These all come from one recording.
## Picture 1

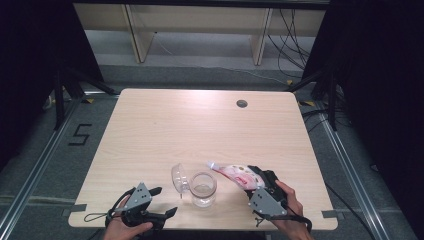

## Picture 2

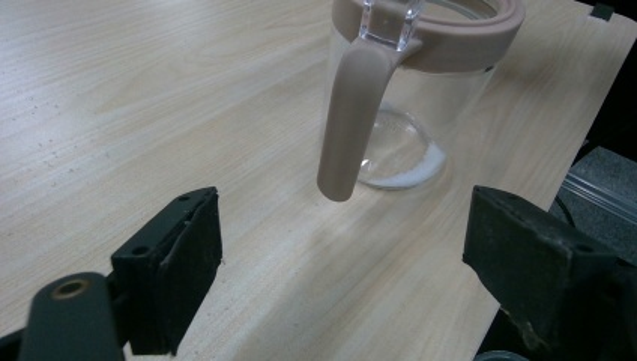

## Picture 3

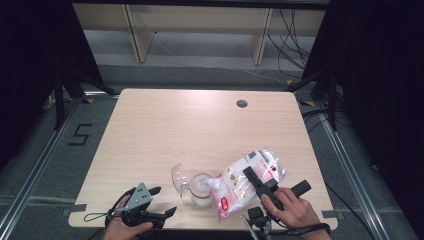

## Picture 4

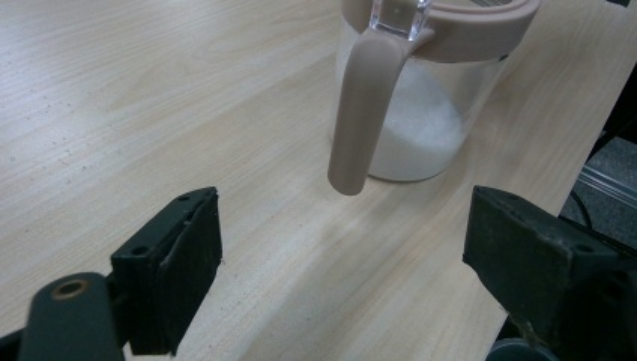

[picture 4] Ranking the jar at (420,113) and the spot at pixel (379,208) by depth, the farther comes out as the spot at pixel (379,208).
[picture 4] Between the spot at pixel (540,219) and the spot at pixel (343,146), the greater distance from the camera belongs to the spot at pixel (343,146).
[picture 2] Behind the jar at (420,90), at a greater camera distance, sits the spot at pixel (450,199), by 5.1cm.
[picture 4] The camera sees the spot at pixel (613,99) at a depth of 25.6cm.
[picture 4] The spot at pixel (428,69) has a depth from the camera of 12.9cm.
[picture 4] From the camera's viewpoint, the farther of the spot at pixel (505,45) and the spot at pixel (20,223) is the spot at pixel (20,223).
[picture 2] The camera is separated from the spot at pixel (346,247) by 16.2cm.
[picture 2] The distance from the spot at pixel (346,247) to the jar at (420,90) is 8.0cm.
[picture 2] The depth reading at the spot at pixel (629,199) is 97.9cm.
